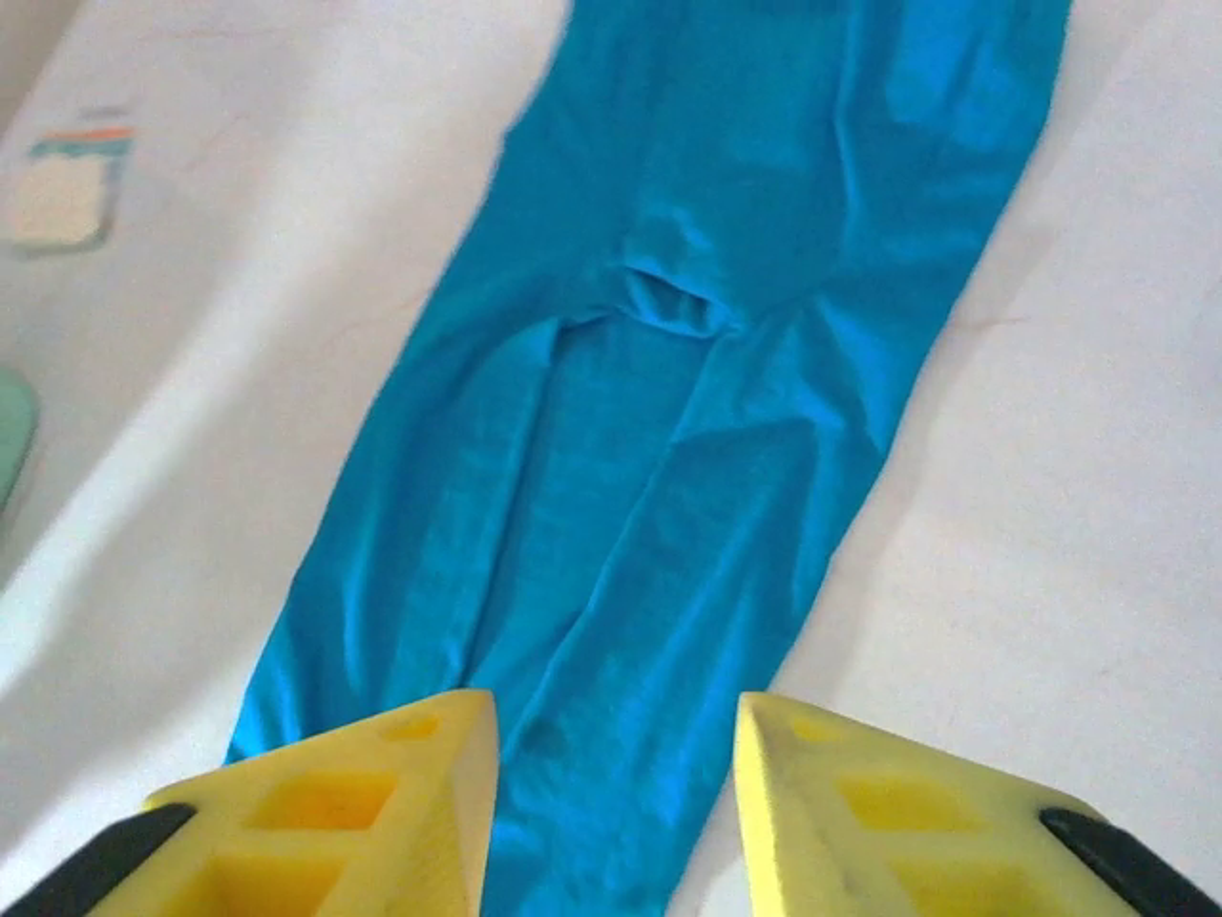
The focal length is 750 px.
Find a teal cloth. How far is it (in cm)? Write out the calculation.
Position in the image: (617, 457)
Edge pixels: (438, 290), (861, 498)
Size in pixels = sqrt((861 - 438)^2 + (498 - 290)^2) = 471 px
True size ≈ 24.4 cm
Depth = focal length * true size / size in pixels = 750 * 24.4 / 471 = 38.9 cm
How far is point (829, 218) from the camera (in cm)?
35.8
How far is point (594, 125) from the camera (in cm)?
40.5
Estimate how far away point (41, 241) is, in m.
0.506
